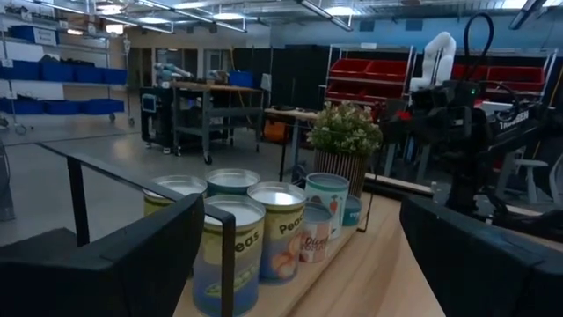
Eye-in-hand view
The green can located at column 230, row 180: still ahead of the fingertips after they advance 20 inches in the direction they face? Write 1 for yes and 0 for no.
0

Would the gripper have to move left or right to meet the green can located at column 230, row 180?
Left.

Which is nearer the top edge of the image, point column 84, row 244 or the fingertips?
The fingertips.

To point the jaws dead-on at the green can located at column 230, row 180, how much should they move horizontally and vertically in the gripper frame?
77 millimeters left, 87 millimeters down.

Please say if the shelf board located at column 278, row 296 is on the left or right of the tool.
Left.

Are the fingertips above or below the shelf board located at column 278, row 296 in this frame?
Above.

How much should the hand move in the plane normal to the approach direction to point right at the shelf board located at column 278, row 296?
16 millimeters left, 186 millimeters down.

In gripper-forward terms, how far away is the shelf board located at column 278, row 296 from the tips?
Approximately 142 millimeters.

